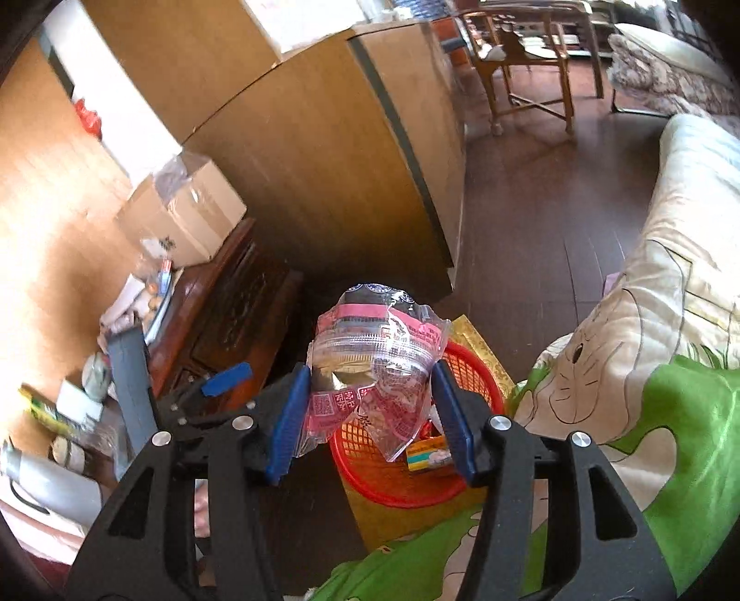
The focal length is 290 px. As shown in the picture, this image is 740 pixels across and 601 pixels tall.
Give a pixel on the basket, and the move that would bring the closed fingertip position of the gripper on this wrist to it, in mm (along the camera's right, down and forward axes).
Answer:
(402, 480), offset (42, 216, 198)

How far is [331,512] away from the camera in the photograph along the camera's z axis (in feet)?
1.811

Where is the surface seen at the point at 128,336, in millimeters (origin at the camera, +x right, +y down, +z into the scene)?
(-150, 26, 127)

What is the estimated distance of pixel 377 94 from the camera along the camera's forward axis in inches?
15.80

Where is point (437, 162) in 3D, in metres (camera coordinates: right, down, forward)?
(0.167, -0.334, 0.645)

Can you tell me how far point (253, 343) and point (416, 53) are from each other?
0.921 m

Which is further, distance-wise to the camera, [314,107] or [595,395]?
[314,107]

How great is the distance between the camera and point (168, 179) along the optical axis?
0.481 m

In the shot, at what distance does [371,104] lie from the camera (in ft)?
1.370

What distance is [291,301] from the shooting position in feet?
2.524

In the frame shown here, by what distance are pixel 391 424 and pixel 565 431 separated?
119 millimetres

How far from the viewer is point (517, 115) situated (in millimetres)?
1267

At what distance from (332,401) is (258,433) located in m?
0.041

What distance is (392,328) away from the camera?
116 millimetres

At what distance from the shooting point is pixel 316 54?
0.345m

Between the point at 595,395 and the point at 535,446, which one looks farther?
the point at 595,395

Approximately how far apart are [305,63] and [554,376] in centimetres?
56.5

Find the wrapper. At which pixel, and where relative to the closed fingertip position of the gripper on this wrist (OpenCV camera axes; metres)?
[374,351], offset (0.000, -0.015, -0.021)

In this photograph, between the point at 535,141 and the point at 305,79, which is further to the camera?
the point at 535,141
